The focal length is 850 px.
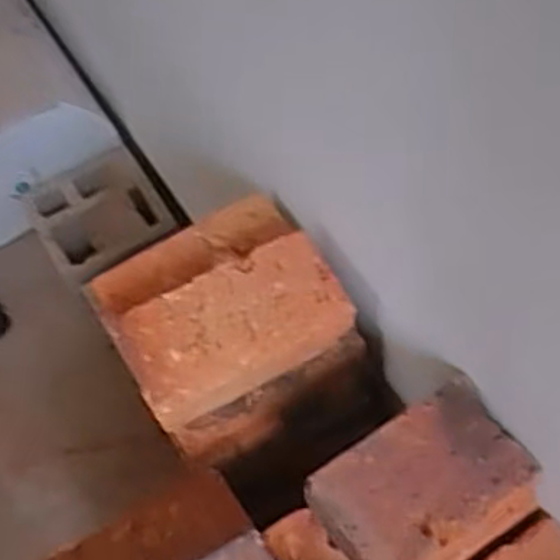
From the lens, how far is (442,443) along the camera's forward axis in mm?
600

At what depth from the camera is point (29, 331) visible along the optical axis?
1.398 meters

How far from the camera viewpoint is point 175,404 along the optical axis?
0.697 meters

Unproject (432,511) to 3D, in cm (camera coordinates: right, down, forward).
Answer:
(10.6, 16.2, 57.5)

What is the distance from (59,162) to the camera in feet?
4.644

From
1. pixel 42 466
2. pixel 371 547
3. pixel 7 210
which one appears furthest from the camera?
pixel 7 210

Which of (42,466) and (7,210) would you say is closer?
(42,466)

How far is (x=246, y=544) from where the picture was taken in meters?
0.568

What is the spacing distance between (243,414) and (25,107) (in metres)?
0.855

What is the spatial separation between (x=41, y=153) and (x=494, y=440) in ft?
3.348

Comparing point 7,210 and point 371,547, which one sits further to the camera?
point 7,210

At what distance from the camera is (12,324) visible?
1416 millimetres

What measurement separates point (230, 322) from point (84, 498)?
2.102ft

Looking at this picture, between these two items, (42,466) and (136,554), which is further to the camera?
(42,466)

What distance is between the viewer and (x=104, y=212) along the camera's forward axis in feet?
4.705

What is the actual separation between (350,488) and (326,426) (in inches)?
8.99

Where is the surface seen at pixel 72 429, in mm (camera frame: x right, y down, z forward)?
(-314, 231, 1315)

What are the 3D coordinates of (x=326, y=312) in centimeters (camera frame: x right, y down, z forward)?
(4.1, 2.9, 72.7)

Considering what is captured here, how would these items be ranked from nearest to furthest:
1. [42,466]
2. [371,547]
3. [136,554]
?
[371,547]
[136,554]
[42,466]

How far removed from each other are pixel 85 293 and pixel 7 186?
0.789 feet

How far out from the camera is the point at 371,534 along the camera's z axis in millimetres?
571

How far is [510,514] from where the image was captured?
2.003ft
